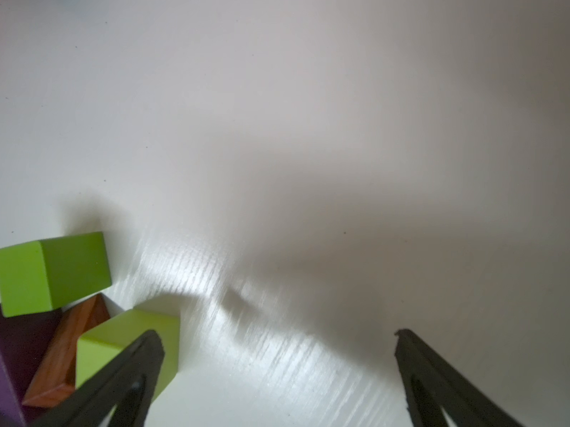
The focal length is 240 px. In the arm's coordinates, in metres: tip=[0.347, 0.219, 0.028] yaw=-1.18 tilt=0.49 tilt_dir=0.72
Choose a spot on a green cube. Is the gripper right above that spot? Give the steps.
Green cube: pixel (111, 328)
Spot straight below the gripper: (279, 322)
Gap right in the image: about -0.074 m
Gap up in the image: about 0.000 m
Image right, in the arm's axes = (cos(yaw), sin(yaw)) = (cos(-1.18), sin(-1.18)) = (0.381, -0.925)
Image up, in the arm's axes = (-sin(yaw), cos(yaw)) = (0.925, 0.381)
Move = gap right * image right + gap up * image up = -0.074 * (0.381, -0.925) + 0.000 * (0.925, 0.381) = (-0.028, 0.068) m
Goal = tip + move = (0.347, 0.219) + (-0.028, 0.068) = (0.319, 0.287) m
Distance to move = sqrt((-0.028)^2 + 0.068^2) = 0.074 m
Lined up (within 0.02 m)? 0.074 >= 0.02, so no
